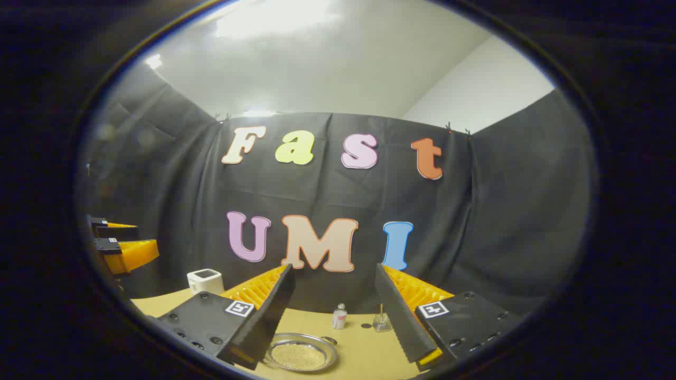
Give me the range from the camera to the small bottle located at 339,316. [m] Close to 0.568 m.
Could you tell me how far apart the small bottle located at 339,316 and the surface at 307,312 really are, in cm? 29.1 cm
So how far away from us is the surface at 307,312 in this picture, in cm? I'd estimate 73.5 cm.
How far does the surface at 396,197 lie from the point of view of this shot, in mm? Around 856 mm.
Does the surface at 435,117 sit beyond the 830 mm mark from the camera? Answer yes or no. Yes.
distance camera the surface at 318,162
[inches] The depth is 35.4 in.
